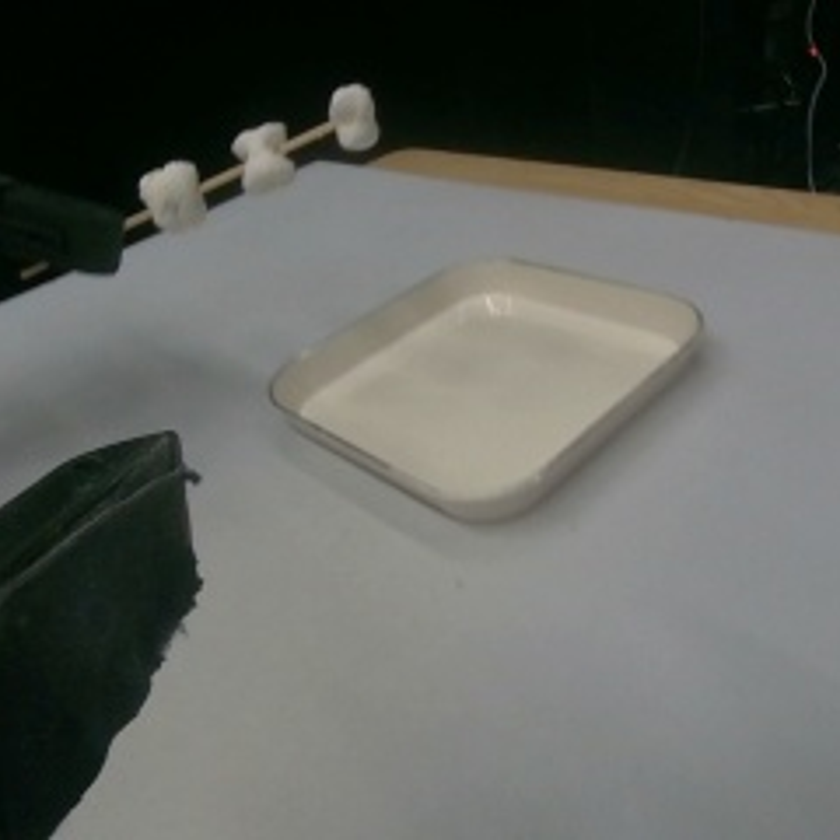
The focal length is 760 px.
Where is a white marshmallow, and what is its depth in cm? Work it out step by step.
Position in the image: (169, 194)
Opposite edges: (162, 170), (190, 226)
Span in the image = sqrt((190 - 162)**2 + (226 - 170)**2) = 63 px
Actual span ~ 2.2 cm
Depth = focal length * actual span / span in the image = 760 * 2.2 / 63 = 26.5 cm
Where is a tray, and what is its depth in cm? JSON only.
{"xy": [484, 376], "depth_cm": 34.2}
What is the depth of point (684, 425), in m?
0.291
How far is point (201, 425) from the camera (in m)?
0.354
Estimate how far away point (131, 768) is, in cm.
21.2
